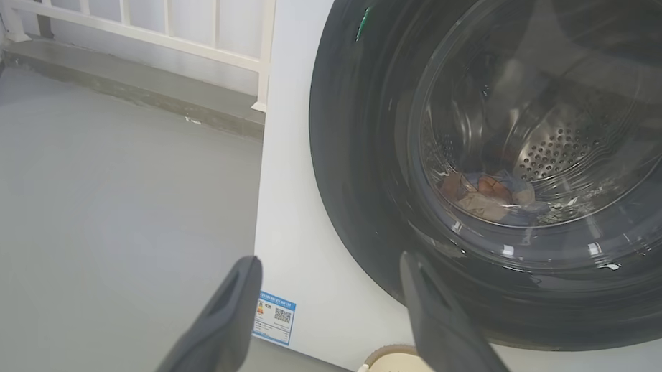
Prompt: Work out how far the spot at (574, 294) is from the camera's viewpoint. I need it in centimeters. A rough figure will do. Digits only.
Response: 36

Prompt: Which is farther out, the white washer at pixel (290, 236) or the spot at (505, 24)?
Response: white washer at pixel (290, 236)

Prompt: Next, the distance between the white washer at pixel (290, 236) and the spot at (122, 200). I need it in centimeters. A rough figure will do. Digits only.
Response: 61

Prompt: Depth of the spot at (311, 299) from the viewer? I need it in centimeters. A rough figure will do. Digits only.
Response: 49

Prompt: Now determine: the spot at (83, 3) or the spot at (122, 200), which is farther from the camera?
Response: spot at (83, 3)

